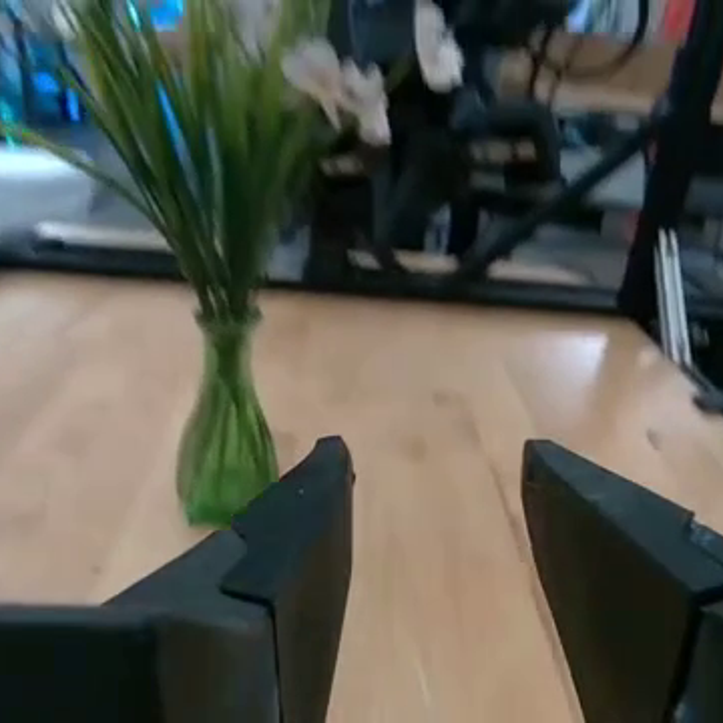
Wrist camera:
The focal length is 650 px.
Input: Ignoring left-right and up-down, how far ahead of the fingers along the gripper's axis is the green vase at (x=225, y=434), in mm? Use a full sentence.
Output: Along the gripper's pointing direction, the green vase at (x=225, y=434) lies ahead of the fingertips by 249 mm.
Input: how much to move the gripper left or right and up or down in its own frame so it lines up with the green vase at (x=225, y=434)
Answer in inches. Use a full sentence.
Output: The sideways and vertical offset from the gripper's axis to the green vase at (x=225, y=434) is 4.0 in to the left and 4.4 in down.
